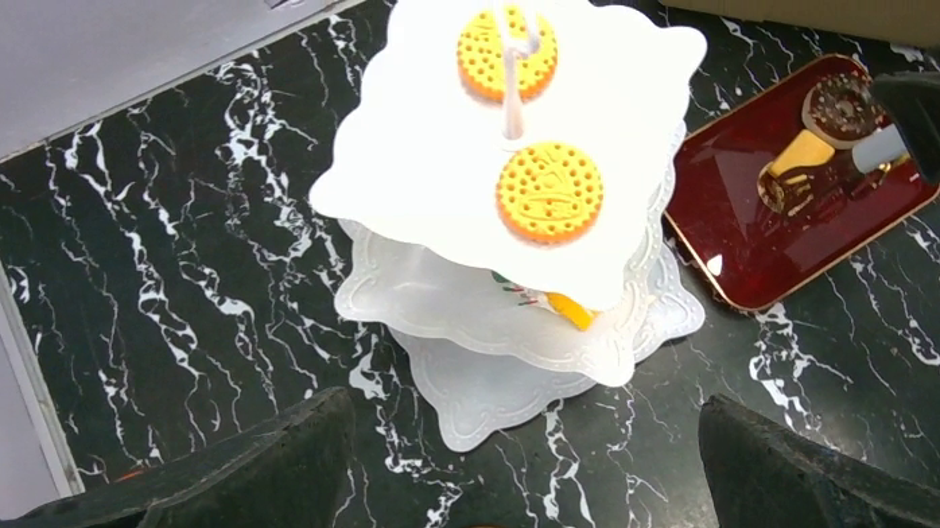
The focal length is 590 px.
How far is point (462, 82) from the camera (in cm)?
27.6
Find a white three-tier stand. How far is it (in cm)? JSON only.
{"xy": [498, 371], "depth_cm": 49.9}
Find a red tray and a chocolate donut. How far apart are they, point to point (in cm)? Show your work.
Red tray: at (764, 252), depth ~ 52.5 cm
Chocolate donut: at (843, 115), depth ~ 52.0 cm
Difference across the image ~ 14.2 cm
Depth difference = 52.5 - 52.0 = 0.5 cm
Distance = sqrt(difference across the image**2 + depth difference**2) = sqrt(14.2**2 + 0.5**2) = 14.2 cm
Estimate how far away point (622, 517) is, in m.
0.49
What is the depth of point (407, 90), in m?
0.27
